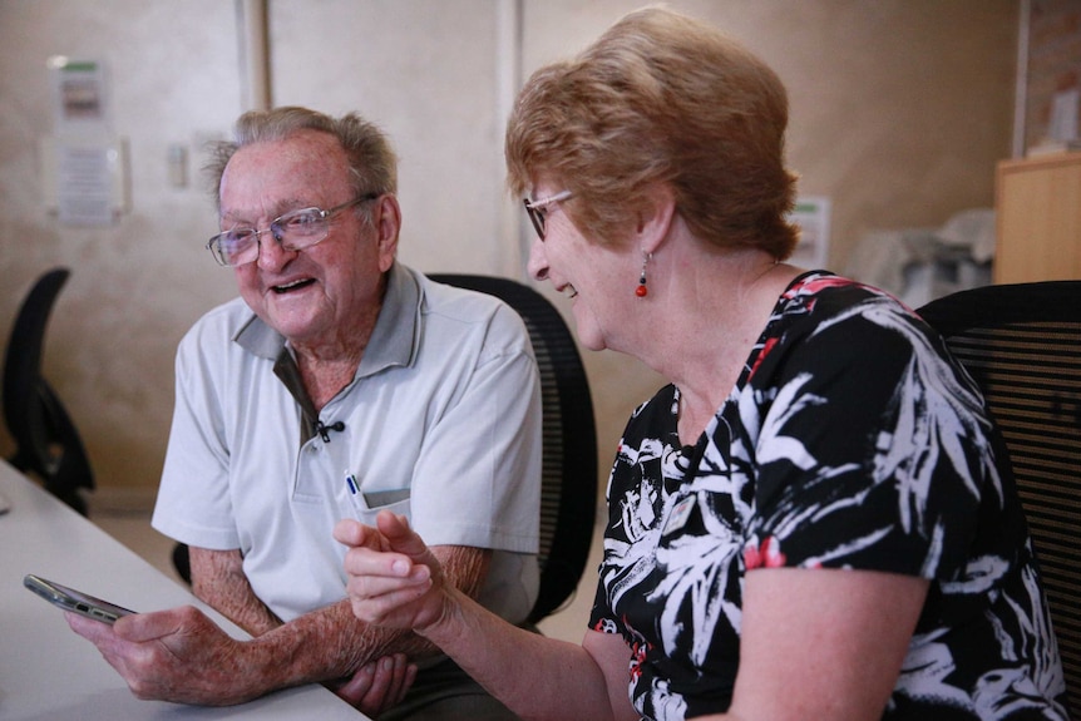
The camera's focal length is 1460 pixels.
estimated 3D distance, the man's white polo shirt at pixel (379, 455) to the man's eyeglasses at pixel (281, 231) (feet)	0.9
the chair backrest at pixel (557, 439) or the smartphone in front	smartphone
